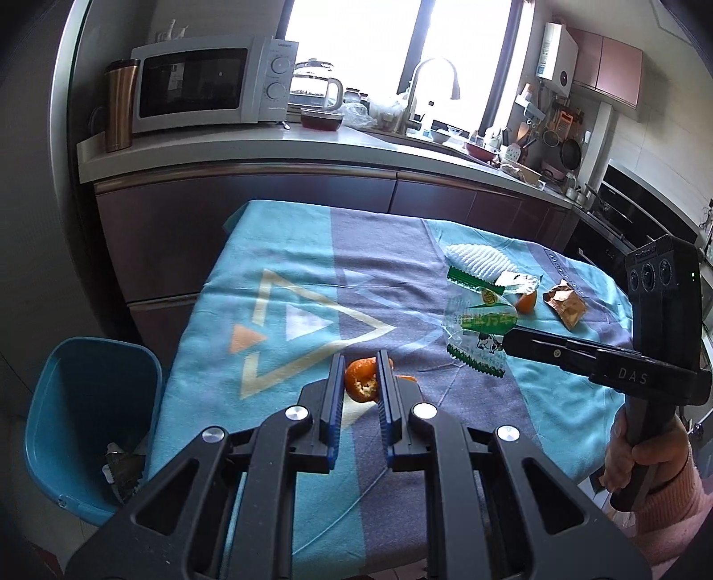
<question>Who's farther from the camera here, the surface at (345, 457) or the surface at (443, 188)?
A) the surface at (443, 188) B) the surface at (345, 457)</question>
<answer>A) the surface at (443, 188)</answer>
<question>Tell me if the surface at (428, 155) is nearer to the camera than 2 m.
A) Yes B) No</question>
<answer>A) Yes</answer>
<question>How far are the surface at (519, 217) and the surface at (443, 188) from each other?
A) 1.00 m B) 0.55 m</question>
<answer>B) 0.55 m</answer>
